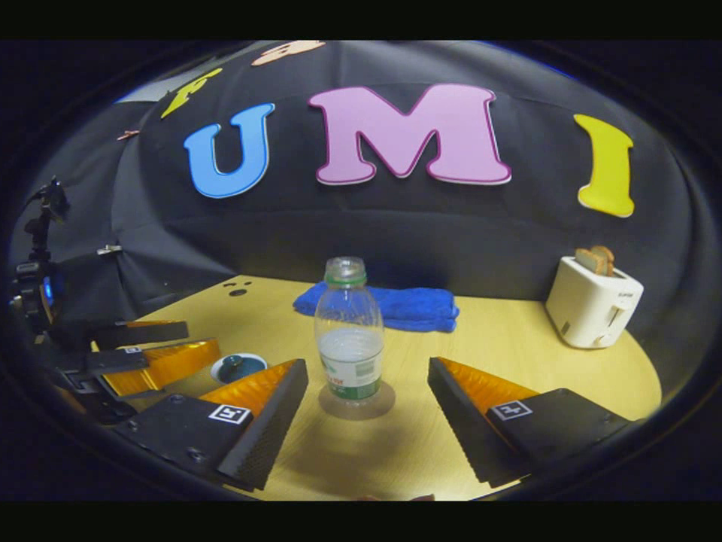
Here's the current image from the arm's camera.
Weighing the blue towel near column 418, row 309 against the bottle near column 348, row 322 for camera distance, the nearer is the bottle.
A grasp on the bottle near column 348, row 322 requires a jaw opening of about 6 centimeters.
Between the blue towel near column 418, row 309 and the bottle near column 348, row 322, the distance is 30 centimeters.
